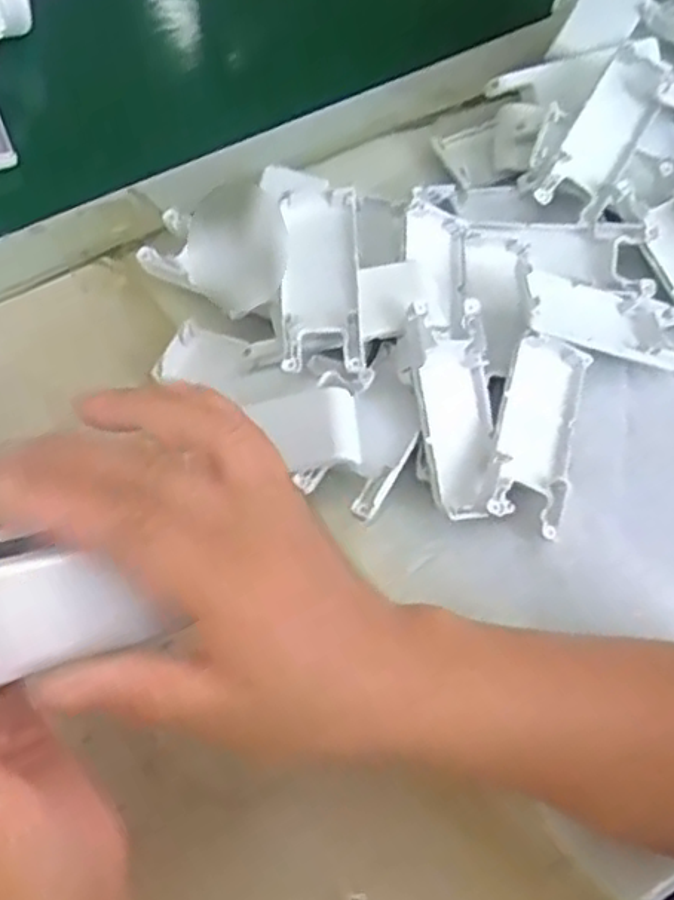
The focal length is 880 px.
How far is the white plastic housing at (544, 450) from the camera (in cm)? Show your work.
Opposite edges: (573, 346), (542, 536)
Real size ≈ 9.3 cm
Size in pixels = √((573 - 542)² + (536 - 346)²) = 193 px
Distance = focal length · real size / size in pixels = 880 · 9.3 / 193 = 42.4 cm
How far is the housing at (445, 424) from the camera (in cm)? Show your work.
Opposite edges: (425, 304), (451, 519)
Real size ≈ 10.4 cm
Size in pixels = √((451 - 425)² + (519 - 304)²) = 217 px
Distance = focal length · real size / size in pixels = 880 · 10.4 / 217 = 42.2 cm
